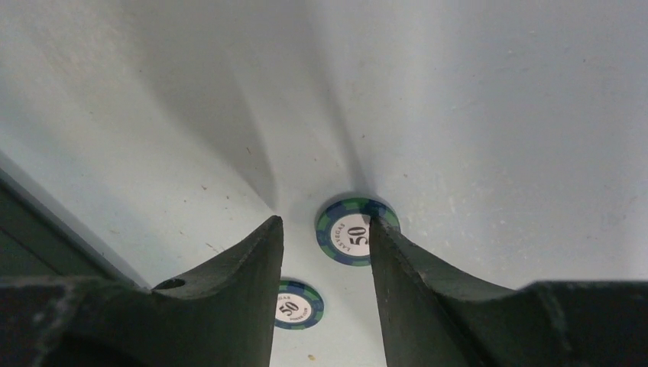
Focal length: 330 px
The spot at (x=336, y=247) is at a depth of 16.3 centimetres.
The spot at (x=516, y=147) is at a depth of 13.0 centimetres.
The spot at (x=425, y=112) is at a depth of 12.5 centimetres.
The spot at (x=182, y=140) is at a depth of 13.9 centimetres.
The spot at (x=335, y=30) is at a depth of 11.2 centimetres.
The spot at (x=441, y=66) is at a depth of 11.6 centimetres.
